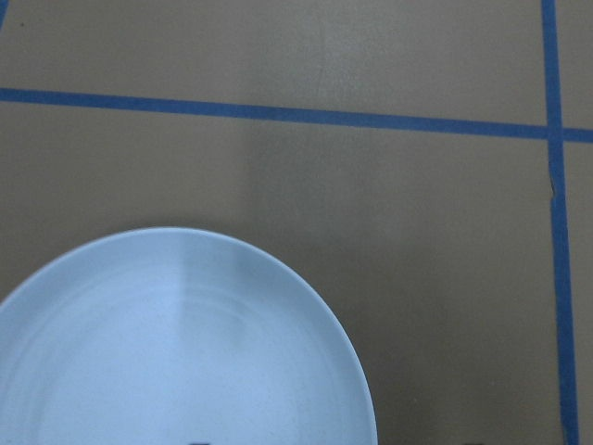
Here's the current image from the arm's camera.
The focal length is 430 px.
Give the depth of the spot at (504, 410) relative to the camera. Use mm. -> 233 mm
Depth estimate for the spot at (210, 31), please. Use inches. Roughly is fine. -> 11 in
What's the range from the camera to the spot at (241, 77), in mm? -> 280 mm
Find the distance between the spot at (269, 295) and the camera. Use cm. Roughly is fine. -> 24 cm
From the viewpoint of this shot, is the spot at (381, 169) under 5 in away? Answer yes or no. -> No
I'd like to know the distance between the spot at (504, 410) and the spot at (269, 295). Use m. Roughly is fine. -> 0.14 m
